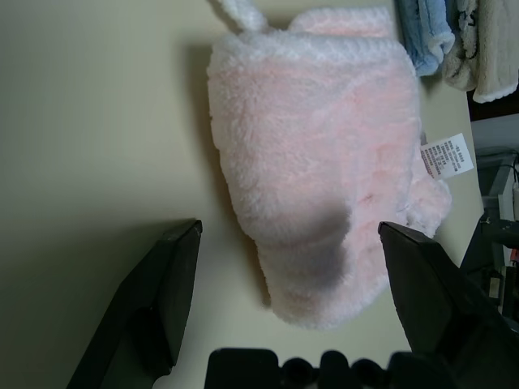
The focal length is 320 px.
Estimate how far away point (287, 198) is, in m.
0.126
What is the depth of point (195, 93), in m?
0.133
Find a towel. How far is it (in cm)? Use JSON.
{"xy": [316, 161], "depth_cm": 13.1}
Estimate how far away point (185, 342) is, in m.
0.127
